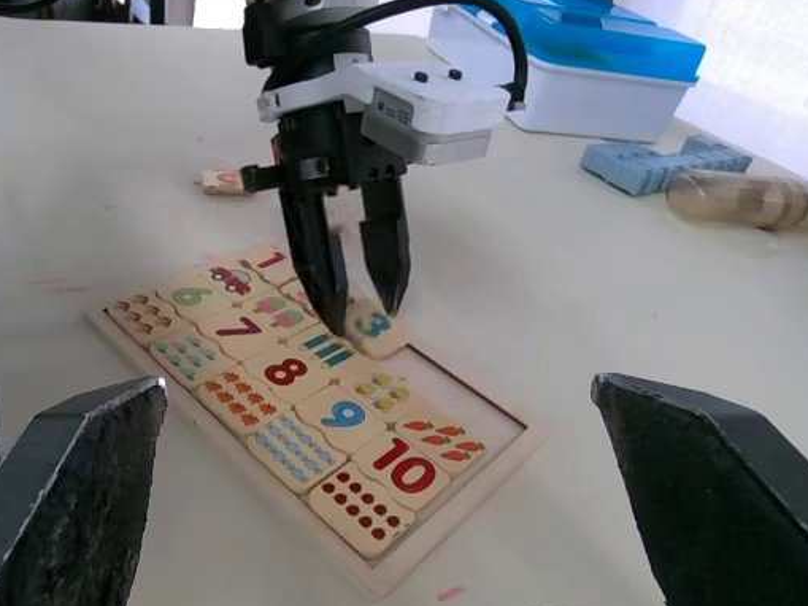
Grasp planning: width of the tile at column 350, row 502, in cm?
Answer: 3.6 centimeters
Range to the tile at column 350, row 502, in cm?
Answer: 24.3 centimeters
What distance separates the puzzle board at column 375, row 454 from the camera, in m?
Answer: 0.263 meters
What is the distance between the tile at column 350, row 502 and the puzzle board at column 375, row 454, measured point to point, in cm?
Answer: 2.8 centimeters
